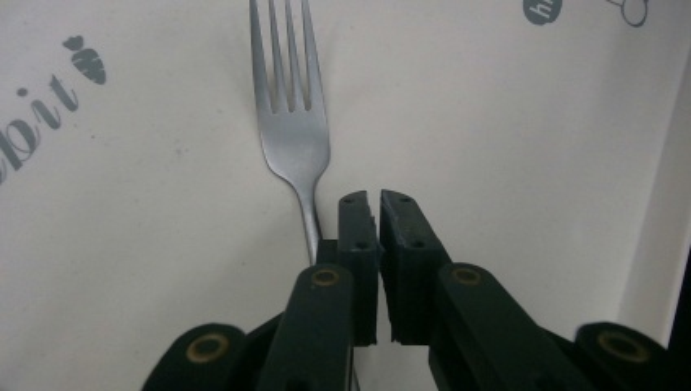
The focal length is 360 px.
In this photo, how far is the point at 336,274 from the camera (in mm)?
69

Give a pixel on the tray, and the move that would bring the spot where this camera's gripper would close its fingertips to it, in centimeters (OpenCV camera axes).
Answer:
(491,123), offset (5.0, -3.7, 3.0)

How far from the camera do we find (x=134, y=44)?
0.124 m

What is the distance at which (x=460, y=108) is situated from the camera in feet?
0.468

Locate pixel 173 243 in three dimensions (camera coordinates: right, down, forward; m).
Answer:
(-0.054, 0.015, 0.111)

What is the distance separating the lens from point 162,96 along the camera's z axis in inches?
4.77

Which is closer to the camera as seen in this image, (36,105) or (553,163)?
(36,105)

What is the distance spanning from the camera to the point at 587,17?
16.7 cm

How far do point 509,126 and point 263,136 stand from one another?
99 mm

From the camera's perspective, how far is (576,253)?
0.136m

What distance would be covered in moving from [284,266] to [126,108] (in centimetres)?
7.5

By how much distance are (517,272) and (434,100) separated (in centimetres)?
7.3

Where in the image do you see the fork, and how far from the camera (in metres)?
[290, 123], 0.127 metres

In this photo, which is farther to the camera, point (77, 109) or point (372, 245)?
point (77, 109)

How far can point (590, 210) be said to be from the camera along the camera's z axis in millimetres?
142

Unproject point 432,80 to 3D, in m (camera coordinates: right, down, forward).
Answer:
(0.035, -0.047, 0.143)

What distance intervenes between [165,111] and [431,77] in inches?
3.97

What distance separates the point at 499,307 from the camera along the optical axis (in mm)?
60

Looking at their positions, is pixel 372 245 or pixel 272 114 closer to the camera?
pixel 372 245
